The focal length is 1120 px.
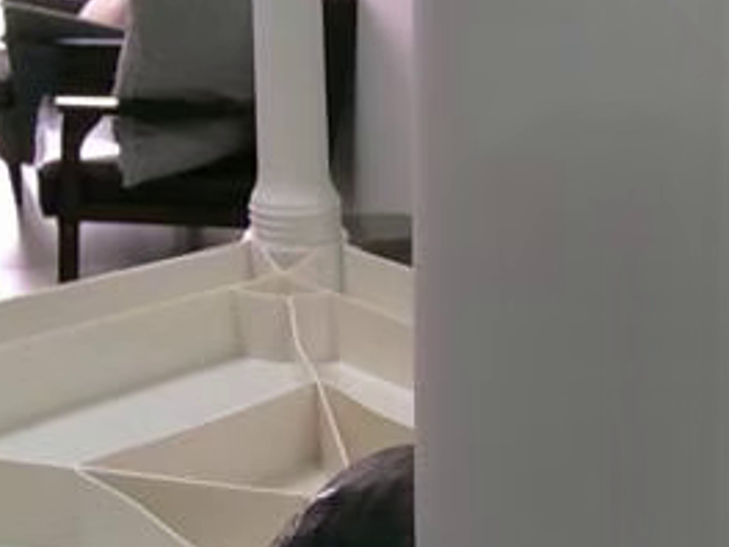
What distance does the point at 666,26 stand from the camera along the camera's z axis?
0.055 m

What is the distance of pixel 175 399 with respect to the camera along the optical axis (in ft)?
1.542

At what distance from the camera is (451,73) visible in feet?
0.204

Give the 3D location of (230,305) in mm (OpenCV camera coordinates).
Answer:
(-58, 15, 520)

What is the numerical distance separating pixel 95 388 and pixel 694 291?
0.449 m

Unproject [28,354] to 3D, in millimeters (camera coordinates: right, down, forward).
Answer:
(-130, 33, 472)

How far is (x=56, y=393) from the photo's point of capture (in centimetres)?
47.4

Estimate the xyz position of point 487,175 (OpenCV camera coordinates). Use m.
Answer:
(0.007, -0.005, 0.060)

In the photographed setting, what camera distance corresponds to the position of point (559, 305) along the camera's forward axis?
0.187ft

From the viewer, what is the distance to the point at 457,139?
62 mm

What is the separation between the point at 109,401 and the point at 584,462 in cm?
43.4

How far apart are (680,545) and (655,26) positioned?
0.085 ft

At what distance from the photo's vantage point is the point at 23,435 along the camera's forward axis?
0.445m

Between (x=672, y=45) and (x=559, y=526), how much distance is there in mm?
25

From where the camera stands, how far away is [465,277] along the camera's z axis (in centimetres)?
6.1

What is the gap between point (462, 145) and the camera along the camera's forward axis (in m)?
0.062
